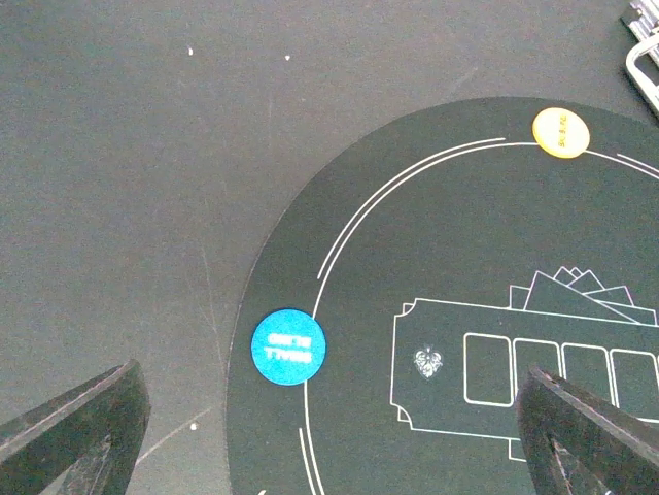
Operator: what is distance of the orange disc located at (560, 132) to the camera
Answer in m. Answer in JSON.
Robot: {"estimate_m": 0.347}
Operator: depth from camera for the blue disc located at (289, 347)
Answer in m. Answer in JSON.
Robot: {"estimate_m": 0.266}
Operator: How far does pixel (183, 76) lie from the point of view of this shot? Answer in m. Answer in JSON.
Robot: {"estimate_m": 0.343}
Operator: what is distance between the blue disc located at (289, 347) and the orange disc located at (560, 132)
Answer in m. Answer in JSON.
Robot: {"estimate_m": 0.292}
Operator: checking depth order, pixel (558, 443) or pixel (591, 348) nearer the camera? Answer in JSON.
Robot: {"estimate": "pixel (558, 443)"}
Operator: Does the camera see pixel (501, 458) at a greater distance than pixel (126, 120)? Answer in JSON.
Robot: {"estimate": false}
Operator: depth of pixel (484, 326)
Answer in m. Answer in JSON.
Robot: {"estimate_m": 0.284}
